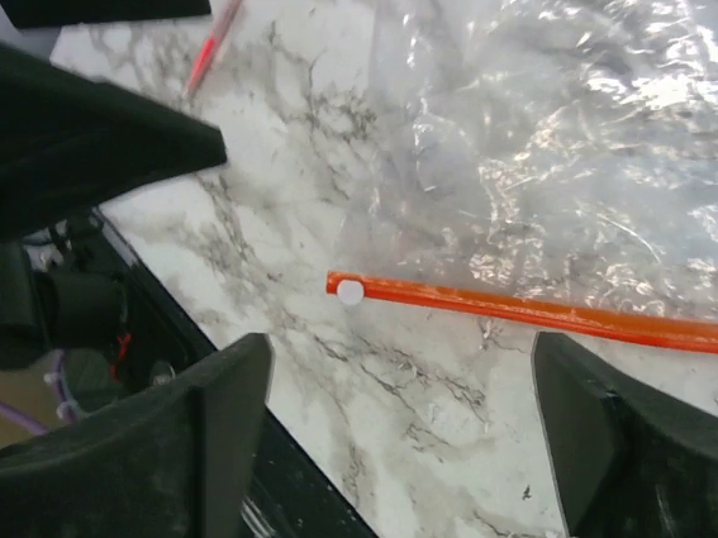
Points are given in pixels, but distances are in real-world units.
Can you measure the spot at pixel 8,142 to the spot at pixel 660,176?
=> 26.6 centimeters
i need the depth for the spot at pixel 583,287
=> 27.8 centimeters
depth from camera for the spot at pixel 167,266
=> 46.4 centimeters
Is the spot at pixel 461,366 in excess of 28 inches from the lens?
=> no
